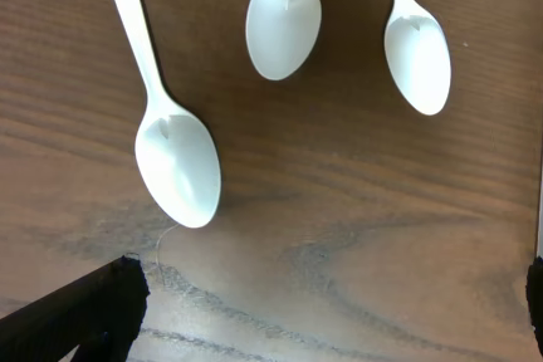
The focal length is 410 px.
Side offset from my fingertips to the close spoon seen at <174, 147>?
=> 7.7 centimetres left
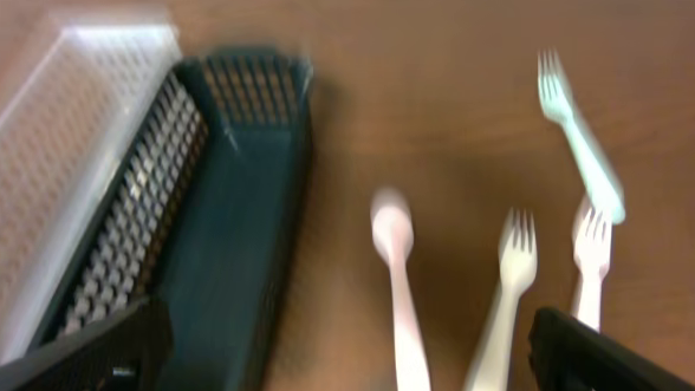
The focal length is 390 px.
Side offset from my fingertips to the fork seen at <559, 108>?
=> 19.9 centimetres right
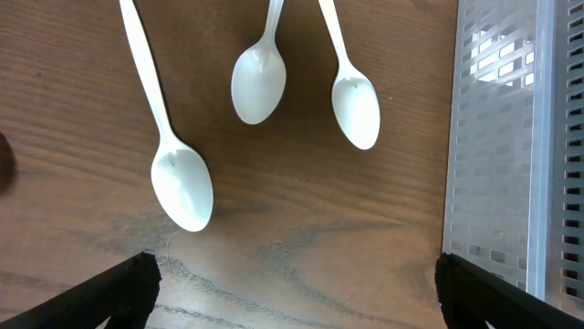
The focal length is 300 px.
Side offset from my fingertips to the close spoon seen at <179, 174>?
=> 7.7 centimetres left
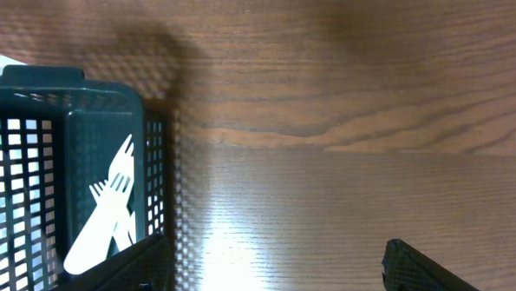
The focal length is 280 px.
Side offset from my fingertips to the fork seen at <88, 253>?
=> 18.7 centimetres left
